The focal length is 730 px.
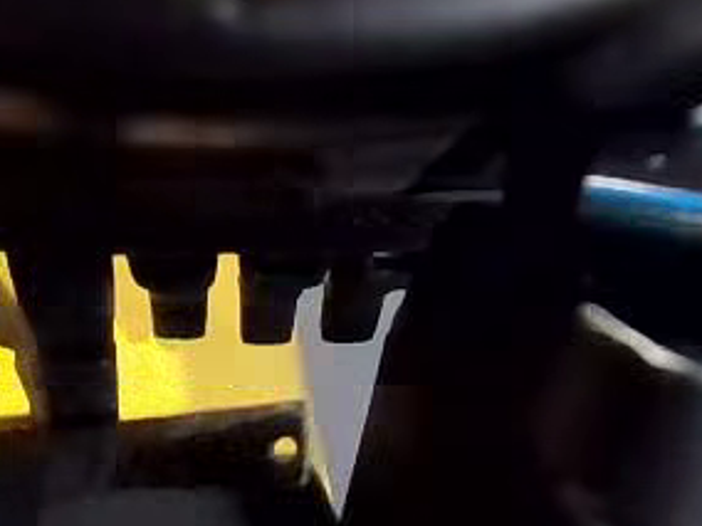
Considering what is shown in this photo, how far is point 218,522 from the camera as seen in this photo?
0.091m

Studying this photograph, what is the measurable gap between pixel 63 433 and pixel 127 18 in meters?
0.049

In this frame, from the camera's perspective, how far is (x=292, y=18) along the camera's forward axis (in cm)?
5.3

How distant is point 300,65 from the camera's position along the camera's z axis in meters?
0.055

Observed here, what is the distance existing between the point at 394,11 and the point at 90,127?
0.94 inches

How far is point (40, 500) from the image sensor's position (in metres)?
0.070

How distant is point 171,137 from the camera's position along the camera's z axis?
0.059 metres

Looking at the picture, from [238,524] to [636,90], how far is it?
0.220ft

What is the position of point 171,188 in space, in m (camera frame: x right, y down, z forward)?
(-0.017, -0.007, 0.070)

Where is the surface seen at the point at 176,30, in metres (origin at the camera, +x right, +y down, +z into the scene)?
(-0.012, -0.016, 0.052)

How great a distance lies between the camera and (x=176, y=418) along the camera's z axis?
9.3 centimetres

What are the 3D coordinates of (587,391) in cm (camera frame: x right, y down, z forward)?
(1.5, 0.8, 5.0)

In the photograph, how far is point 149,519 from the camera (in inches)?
3.16

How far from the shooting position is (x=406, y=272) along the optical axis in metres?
0.111

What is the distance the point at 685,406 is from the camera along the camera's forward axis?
4.8 cm

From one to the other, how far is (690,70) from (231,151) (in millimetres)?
33
